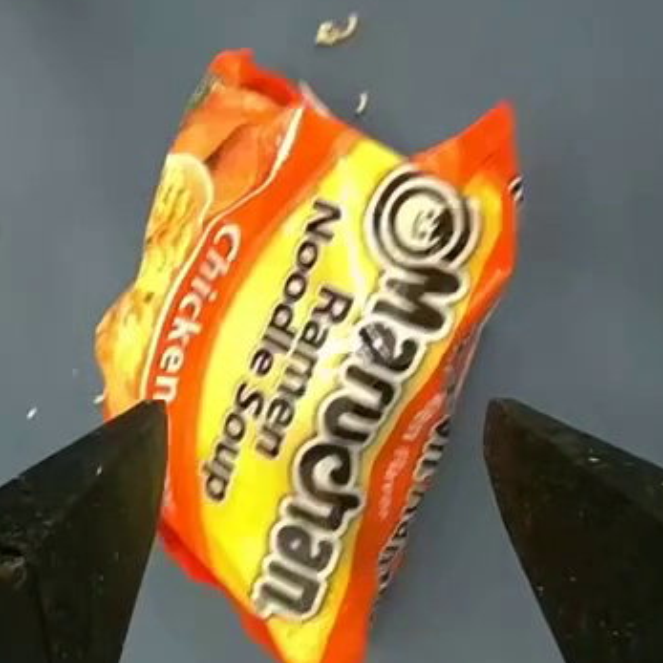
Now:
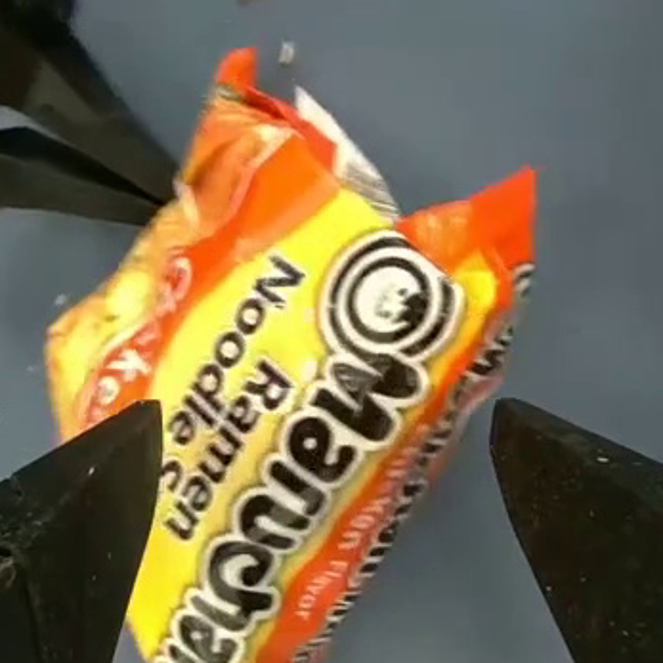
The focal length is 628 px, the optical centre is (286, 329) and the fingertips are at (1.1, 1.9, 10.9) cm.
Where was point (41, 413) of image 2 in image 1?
[80, 405]
